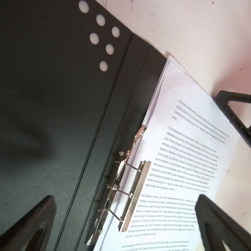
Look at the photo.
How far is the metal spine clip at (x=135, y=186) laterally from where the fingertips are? right 1.4 centimetres
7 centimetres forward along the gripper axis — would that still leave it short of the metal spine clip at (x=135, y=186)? no
